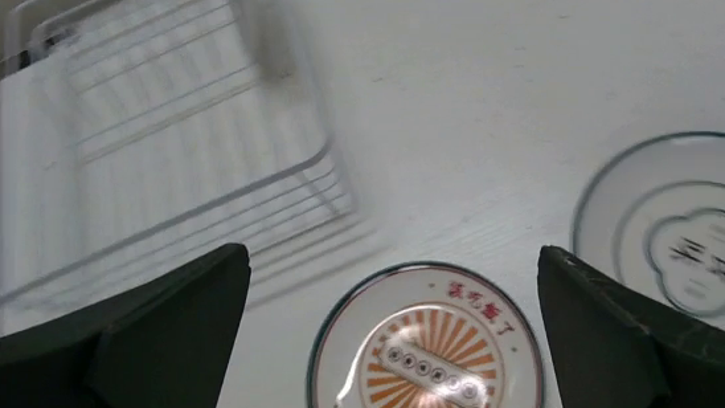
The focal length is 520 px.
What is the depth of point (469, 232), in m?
0.446
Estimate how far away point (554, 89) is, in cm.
48.8
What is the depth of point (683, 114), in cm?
44.9
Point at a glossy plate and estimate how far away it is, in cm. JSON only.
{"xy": [426, 366], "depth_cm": 40.6}
